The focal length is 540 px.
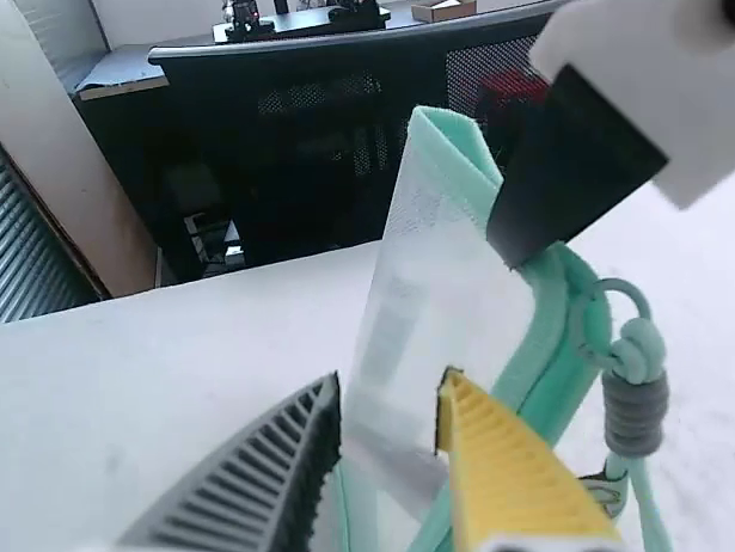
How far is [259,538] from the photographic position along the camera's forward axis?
0.268ft

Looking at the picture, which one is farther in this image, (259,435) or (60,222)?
(60,222)

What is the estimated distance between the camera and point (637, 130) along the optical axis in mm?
87

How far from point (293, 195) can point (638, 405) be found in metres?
0.563

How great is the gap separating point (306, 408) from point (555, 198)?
0.069 meters

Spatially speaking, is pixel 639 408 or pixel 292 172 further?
pixel 292 172

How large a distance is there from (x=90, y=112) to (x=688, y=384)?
148.5 centimetres

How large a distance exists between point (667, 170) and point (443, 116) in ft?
0.450

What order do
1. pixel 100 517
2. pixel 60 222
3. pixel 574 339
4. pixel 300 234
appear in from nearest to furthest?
pixel 574 339
pixel 100 517
pixel 300 234
pixel 60 222

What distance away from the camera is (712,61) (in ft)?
0.247

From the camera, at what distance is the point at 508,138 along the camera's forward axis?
2.205ft

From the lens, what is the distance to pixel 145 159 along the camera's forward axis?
4.936 feet

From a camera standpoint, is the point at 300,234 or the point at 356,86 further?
the point at 300,234

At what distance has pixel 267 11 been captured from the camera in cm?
143.9

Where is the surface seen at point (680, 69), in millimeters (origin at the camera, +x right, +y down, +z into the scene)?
(46, -30, 79)

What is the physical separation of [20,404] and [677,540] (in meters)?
0.447

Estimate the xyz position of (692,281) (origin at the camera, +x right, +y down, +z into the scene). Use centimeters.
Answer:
(25.7, 0.4, 42.5)

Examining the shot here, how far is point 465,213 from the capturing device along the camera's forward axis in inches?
7.09

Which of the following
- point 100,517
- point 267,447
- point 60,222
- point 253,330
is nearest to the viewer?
point 267,447

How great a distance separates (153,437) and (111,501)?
0.048 meters

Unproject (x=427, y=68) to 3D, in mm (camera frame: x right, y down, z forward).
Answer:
(61, -211, 552)

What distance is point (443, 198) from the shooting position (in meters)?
0.192

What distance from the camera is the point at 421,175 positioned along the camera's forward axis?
0.673ft
